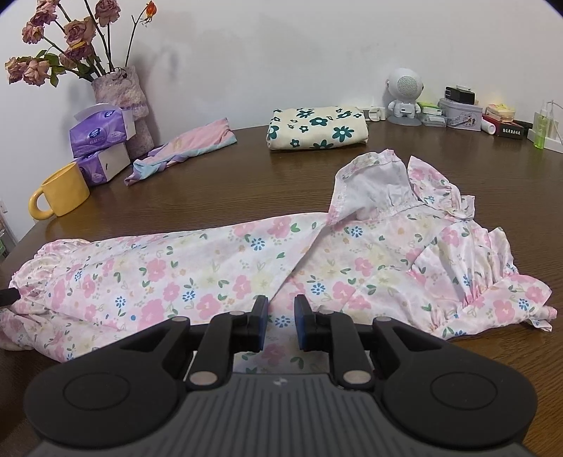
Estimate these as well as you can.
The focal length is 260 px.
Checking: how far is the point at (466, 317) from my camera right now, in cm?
12.8 cm
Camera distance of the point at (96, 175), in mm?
452 mm
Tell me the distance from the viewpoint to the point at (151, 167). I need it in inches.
17.5 in
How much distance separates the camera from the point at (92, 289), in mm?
177 mm
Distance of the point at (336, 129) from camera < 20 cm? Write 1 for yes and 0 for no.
0
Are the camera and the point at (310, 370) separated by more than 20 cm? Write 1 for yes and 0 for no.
0
